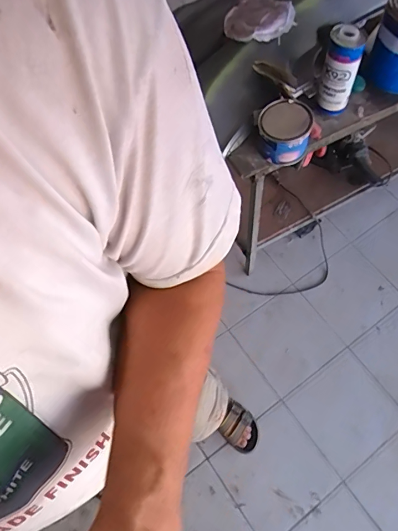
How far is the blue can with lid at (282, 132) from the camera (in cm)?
98.4
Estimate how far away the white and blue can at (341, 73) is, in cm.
98.9
